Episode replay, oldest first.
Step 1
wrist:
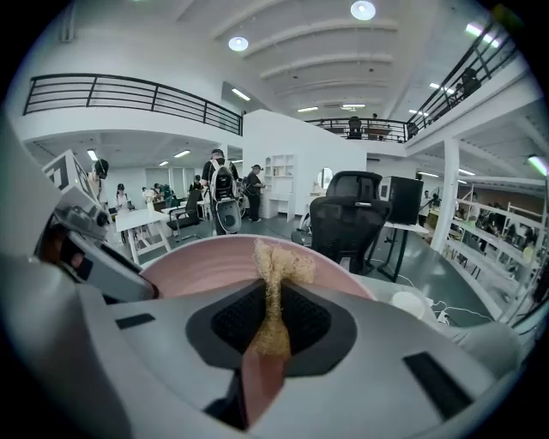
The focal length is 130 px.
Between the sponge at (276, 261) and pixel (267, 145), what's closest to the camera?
the sponge at (276, 261)
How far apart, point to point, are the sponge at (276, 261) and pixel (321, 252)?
77cm
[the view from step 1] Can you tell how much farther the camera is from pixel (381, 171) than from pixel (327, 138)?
70cm
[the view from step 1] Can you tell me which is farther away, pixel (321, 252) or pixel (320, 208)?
pixel (321, 252)
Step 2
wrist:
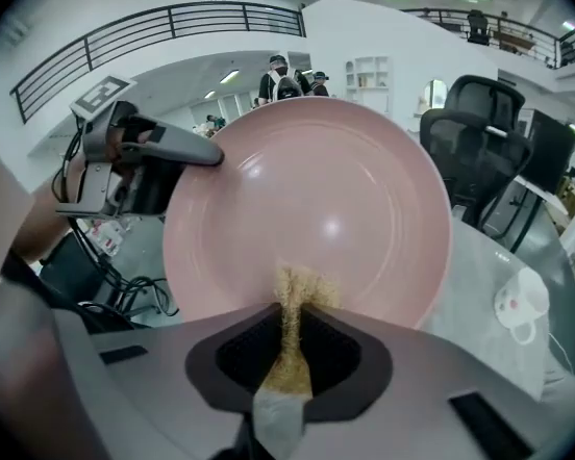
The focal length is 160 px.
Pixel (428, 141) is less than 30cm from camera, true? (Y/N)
N
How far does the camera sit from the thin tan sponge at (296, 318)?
10cm
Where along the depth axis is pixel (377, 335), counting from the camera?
6cm
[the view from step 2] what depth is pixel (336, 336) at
7cm
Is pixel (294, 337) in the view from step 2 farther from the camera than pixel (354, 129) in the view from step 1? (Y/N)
N
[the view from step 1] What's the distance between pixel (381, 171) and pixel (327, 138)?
252cm
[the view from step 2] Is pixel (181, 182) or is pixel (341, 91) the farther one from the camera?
pixel (341, 91)
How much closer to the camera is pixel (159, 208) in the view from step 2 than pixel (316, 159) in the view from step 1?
301cm
